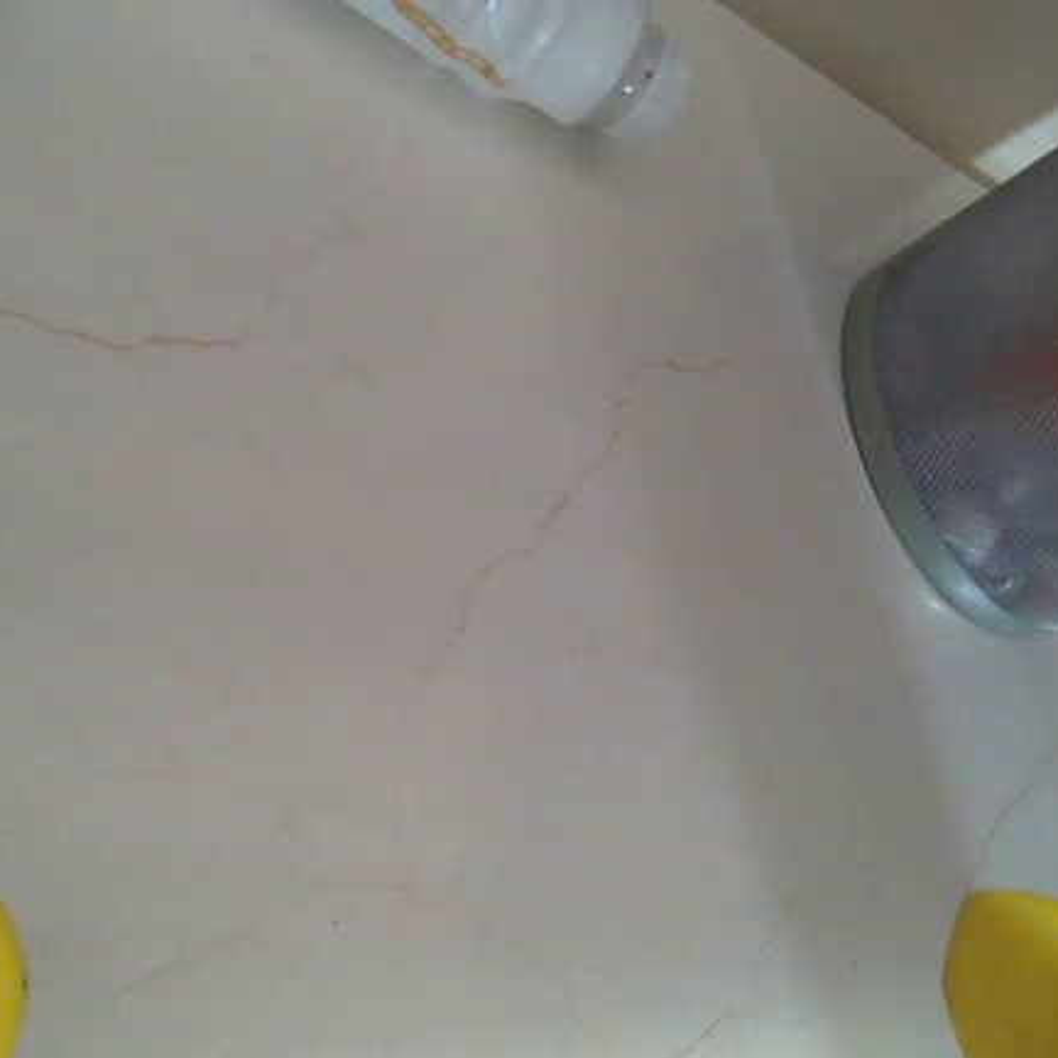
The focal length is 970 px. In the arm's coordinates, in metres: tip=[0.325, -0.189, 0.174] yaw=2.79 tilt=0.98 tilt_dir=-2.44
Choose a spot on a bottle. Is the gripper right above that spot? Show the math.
Bottle: pixel (593, 62)
Spot straight below the gripper: (70, 946)
Offset right in the picture ≈ 0.123 m
Offset up in the picture ≈ 0.288 m
Picture right, in the arm's axes = (cos(yaw), sin(yaw)) = (cos(2.79), sin(2.79)) = (-0.939, 0.344)
Picture up, in the arm's axes = (-sin(yaw), cos(yaw)) = (-0.344, -0.939)
Move = offset right × picture right + offset up × picture up = 0.123 × (-0.939, 0.344) + 0.288 × (-0.344, -0.939) = (-0.215, -0.228) m
Target = tip + move = (0.325, -0.189) + (-0.215, -0.228) = (0.110, -0.417) m
Length of the move = √((-0.215)² + (-0.228)²) = 0.313 m
Lined up (within 0.02 m)? 0.313 ≥ 0.02, so no
